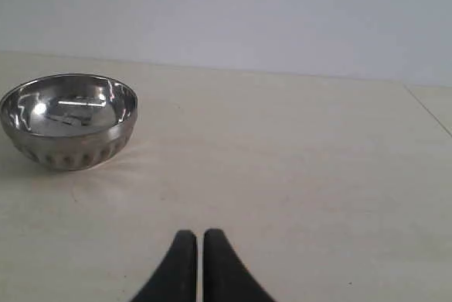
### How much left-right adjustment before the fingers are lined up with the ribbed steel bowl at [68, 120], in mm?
left by 150 mm

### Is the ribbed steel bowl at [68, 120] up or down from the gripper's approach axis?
down

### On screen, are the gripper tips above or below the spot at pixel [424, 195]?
below

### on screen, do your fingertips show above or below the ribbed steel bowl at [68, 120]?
below

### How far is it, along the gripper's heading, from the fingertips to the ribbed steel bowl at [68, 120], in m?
0.320 m

